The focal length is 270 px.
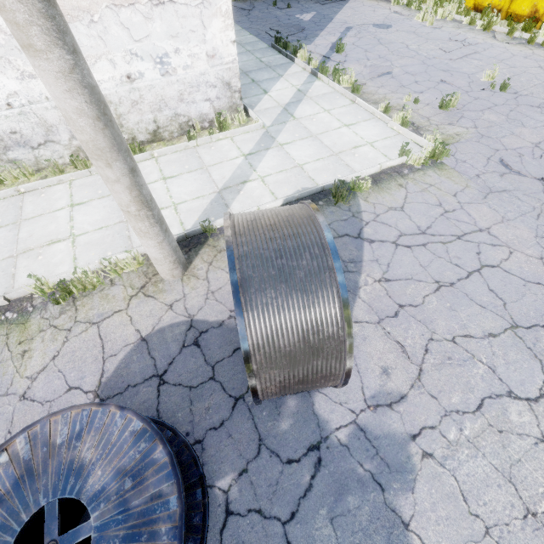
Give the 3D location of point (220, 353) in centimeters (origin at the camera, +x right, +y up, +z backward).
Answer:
(-73, -115, -387)

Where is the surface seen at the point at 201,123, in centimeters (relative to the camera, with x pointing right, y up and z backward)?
(-190, 403, -739)

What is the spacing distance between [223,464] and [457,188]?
655 cm

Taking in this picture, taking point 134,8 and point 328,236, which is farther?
point 134,8

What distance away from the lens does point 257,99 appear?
28.1 feet

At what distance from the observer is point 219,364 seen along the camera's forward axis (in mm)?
3777

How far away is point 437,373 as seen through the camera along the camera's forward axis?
3.61m

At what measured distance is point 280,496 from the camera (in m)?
2.93

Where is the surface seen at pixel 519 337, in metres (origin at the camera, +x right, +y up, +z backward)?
(3.50, -0.93, -3.85)

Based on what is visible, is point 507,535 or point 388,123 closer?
point 507,535

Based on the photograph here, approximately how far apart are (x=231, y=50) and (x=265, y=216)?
6186mm

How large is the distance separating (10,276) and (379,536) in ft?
21.6

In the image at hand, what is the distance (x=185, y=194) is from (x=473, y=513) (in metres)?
6.57

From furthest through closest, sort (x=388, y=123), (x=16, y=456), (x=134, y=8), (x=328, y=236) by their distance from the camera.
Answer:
(x=388, y=123) > (x=134, y=8) > (x=16, y=456) > (x=328, y=236)

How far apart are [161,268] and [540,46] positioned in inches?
626

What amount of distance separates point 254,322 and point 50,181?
6877 millimetres

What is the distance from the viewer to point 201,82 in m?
6.68

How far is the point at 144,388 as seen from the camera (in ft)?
11.9

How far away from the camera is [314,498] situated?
2912mm

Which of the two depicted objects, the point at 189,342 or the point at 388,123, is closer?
the point at 189,342

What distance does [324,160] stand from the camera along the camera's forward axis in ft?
21.4

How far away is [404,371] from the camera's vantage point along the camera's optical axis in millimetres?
3635

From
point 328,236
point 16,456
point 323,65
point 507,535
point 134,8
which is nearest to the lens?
point 328,236
